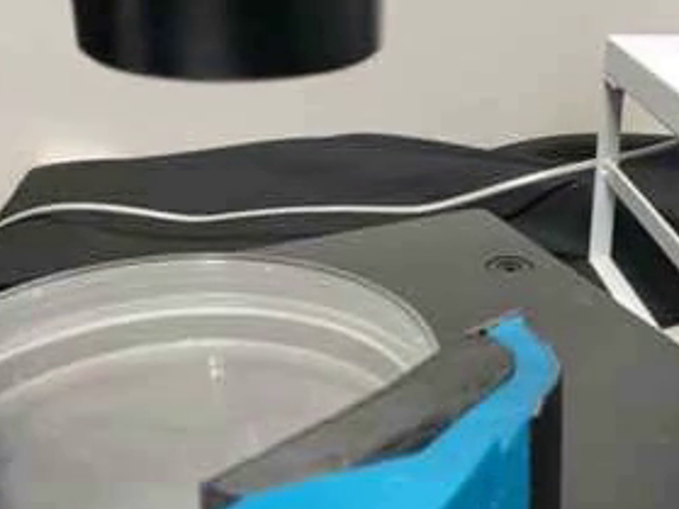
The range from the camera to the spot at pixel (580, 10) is 39.3 inches.
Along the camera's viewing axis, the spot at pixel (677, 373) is 8.9 inches out.
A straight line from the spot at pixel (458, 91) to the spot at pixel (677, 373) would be 32.0 inches long.
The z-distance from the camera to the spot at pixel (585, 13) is 39.3 inches.
